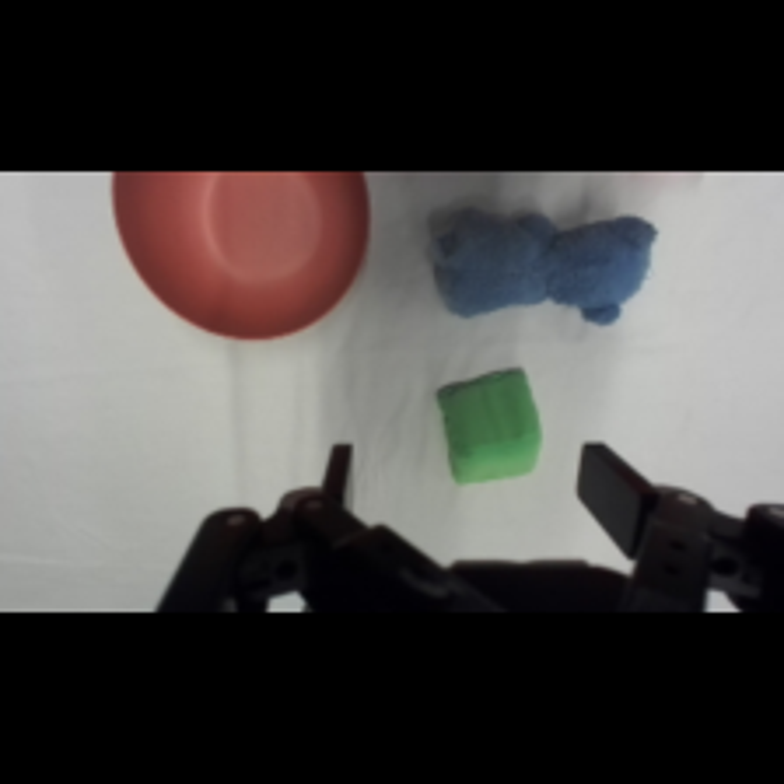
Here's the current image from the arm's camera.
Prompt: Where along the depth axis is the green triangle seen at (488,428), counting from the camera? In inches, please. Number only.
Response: 14.6

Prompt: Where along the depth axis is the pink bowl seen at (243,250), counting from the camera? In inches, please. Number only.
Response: 14.0

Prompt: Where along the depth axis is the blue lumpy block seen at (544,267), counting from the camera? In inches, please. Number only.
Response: 12.3

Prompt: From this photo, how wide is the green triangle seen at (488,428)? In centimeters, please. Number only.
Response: 8.3

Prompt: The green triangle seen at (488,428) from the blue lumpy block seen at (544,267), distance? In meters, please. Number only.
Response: 0.139

